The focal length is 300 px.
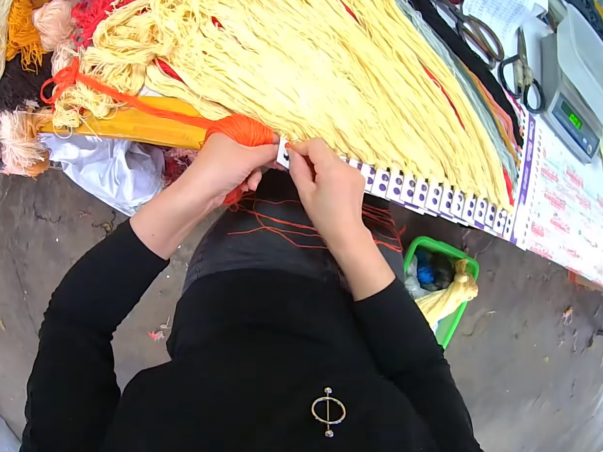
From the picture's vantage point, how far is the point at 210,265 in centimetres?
44.3

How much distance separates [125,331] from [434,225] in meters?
1.293

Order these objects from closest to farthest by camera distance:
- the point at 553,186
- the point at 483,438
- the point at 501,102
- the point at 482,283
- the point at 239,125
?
the point at 239,125
the point at 501,102
the point at 553,186
the point at 482,283
the point at 483,438

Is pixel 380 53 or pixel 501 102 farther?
pixel 501 102

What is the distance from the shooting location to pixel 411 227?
106.6 centimetres

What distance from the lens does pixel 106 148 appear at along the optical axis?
571 millimetres

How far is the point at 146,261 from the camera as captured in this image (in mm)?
298

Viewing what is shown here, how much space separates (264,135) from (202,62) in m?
0.126

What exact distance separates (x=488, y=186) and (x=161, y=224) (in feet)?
1.373

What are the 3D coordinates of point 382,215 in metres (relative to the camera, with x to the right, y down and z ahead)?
(0.163, -0.023, 0.593)

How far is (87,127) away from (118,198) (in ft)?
1.837

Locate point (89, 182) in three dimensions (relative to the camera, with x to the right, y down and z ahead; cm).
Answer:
(-65.0, -15.5, 75.4)

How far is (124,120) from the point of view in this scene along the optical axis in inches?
13.63

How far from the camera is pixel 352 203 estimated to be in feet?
1.076

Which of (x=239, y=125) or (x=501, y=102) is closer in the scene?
(x=239, y=125)

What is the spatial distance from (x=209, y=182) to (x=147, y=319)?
98.7cm

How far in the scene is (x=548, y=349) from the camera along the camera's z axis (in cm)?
129.2

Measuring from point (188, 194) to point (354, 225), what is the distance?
0.589ft

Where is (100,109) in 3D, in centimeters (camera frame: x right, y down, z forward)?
(-27.0, -16.9, 32.2)

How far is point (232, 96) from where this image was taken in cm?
33.1

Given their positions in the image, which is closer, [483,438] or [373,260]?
[373,260]

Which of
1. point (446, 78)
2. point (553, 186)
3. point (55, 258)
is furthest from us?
point (55, 258)

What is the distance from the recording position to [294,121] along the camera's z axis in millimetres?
338
